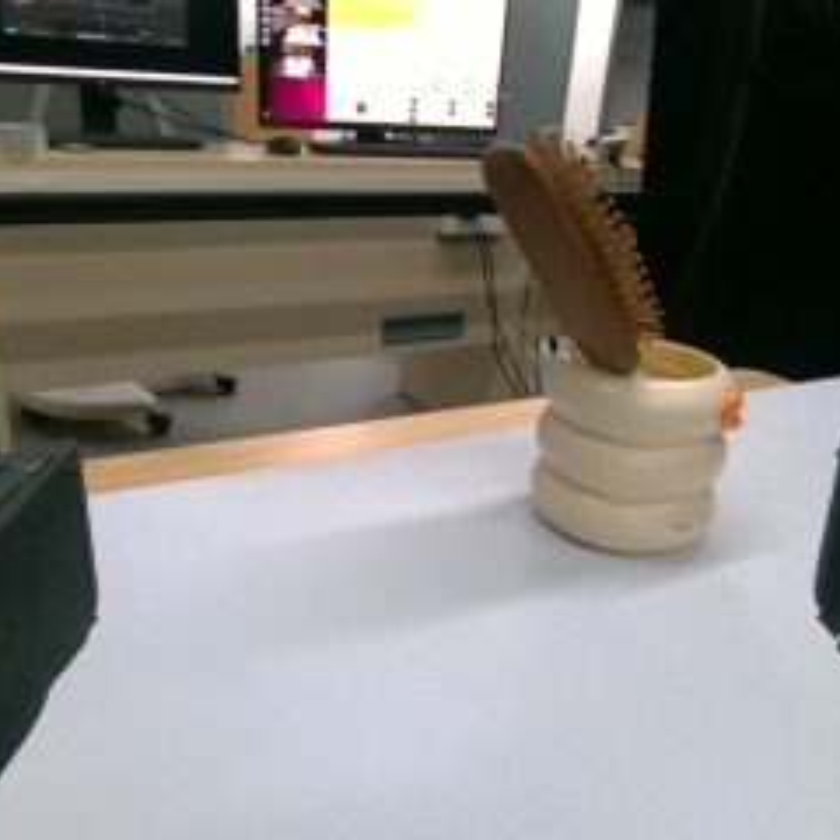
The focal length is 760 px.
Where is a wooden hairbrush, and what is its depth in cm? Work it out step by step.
Pixel: (565, 218)
Endpoints: (521, 142), (639, 357)
Size in the image = sqrt((639 - 521)**2 + (357 - 142)**2) = 245 px
Actual size ~ 11.6 cm
Depth = focal length * actual size / size in the image = 760 * 11.6 / 245 = 36.0 cm
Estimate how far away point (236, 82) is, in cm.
172.6
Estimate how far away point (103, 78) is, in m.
1.618
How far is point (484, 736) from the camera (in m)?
0.289
